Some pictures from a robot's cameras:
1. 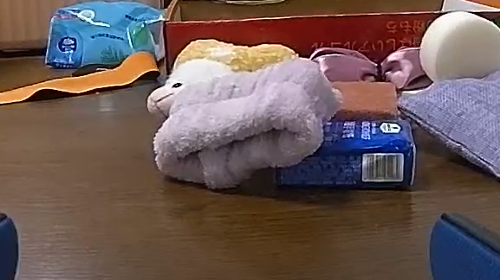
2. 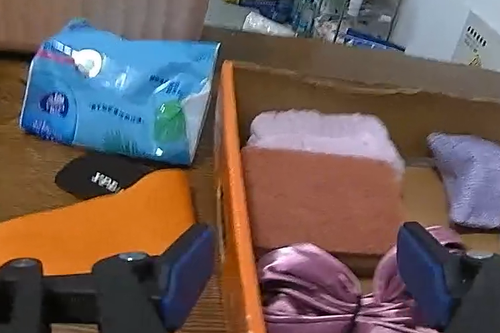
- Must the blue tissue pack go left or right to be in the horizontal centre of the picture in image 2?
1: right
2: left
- 1: right
